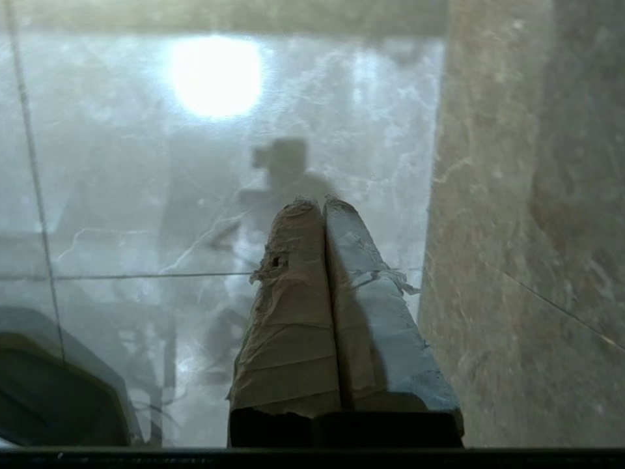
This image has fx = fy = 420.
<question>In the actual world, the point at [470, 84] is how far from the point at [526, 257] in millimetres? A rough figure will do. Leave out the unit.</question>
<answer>228</answer>
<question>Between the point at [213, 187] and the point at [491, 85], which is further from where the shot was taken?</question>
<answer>point at [213, 187]</answer>
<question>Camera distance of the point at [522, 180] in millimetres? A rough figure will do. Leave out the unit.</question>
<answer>446</answer>
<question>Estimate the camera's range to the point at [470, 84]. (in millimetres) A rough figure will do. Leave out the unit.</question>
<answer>532</answer>
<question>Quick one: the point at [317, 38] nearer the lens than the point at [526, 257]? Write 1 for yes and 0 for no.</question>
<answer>0</answer>
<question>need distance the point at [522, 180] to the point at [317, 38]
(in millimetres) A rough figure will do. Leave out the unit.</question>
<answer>311</answer>
